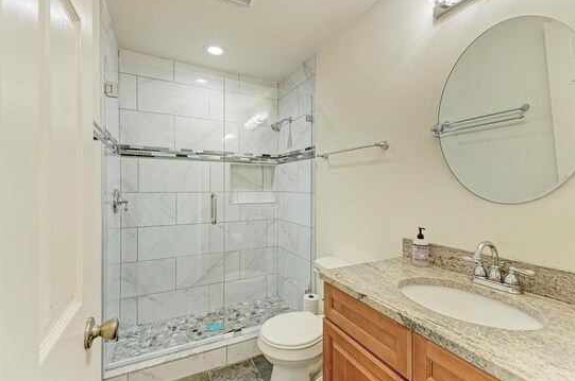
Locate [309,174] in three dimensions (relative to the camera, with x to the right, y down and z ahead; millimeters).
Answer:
(199, -141, 2404)

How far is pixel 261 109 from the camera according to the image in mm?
2916

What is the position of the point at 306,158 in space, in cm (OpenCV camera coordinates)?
(18, -29, 246)

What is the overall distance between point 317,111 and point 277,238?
143 cm

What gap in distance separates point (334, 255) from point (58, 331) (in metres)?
1.76

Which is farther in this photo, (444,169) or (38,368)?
(444,169)

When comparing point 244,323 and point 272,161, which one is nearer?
point 244,323

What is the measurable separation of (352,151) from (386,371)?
51.5 inches

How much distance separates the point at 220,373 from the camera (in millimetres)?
1949

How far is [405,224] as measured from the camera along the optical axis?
1487mm

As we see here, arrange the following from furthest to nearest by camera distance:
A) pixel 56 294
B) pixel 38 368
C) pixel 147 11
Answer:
pixel 147 11, pixel 56 294, pixel 38 368

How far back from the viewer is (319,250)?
2249 mm

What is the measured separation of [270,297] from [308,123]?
187 centimetres

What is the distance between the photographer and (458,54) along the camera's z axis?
1258mm

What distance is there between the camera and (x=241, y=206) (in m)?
2.88

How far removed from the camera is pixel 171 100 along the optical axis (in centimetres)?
252

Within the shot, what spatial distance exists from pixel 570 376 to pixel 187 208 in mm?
2592

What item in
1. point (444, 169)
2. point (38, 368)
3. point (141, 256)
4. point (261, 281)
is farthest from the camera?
point (261, 281)

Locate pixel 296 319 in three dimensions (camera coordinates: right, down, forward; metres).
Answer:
(0.06, 0.85, 1.81)

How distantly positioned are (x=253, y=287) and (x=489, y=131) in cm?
250

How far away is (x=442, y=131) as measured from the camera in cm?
131

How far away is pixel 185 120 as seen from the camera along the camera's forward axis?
8.49 ft

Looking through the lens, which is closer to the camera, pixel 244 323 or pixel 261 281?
pixel 244 323
